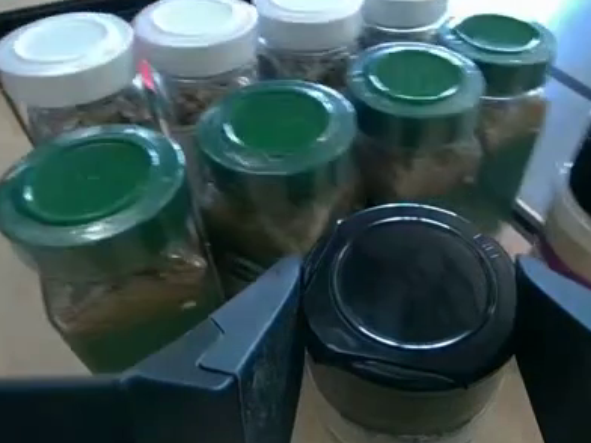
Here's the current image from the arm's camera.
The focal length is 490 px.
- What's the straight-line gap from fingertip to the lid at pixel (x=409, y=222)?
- about 1.4 centimetres
